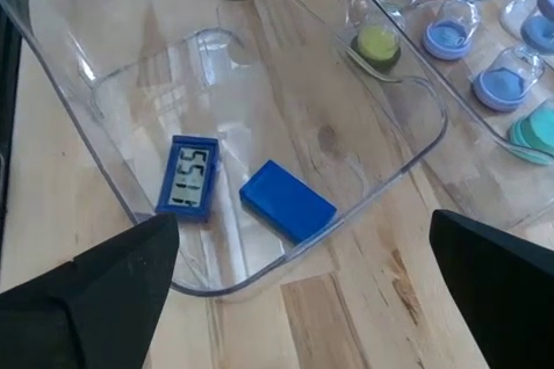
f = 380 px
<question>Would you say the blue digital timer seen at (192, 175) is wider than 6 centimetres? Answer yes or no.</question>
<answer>no</answer>
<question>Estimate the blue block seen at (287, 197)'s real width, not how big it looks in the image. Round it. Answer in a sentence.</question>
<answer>The width across the blue block seen at (287, 197) works out to 4 centimetres.</answer>
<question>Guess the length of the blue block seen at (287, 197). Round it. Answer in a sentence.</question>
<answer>In real life, the blue block seen at (287, 197) is about 6 centimetres long.</answer>
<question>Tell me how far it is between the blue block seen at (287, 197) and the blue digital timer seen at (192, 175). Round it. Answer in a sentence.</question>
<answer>A straight line from the blue block seen at (287, 197) to the blue digital timer seen at (192, 175) would be 7 centimetres long.</answer>
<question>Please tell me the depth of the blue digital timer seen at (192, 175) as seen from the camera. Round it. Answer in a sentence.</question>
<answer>The blue digital timer seen at (192, 175) appears at a camera distance of 27 centimetres.</answer>
